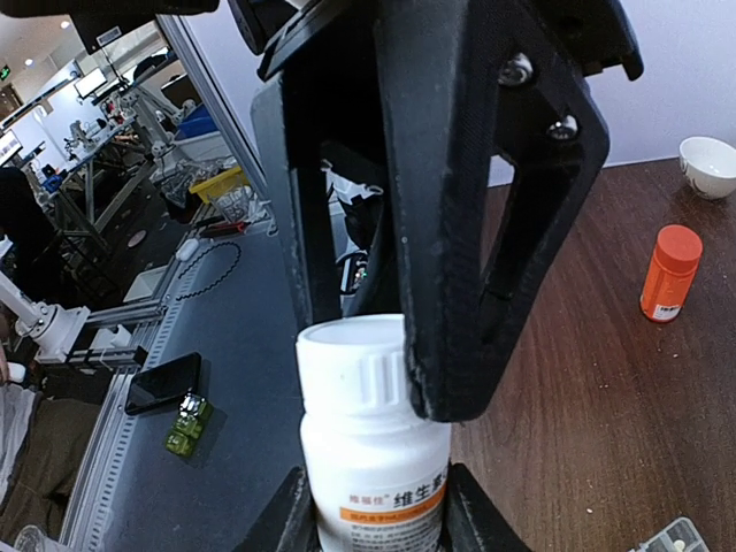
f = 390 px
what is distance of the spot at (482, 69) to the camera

51 mm

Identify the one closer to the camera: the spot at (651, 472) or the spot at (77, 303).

the spot at (651, 472)

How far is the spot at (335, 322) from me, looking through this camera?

87 mm

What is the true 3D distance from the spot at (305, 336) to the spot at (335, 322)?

11 mm

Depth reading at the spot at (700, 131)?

540 mm

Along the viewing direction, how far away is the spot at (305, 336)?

78 mm

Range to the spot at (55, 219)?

2468 mm

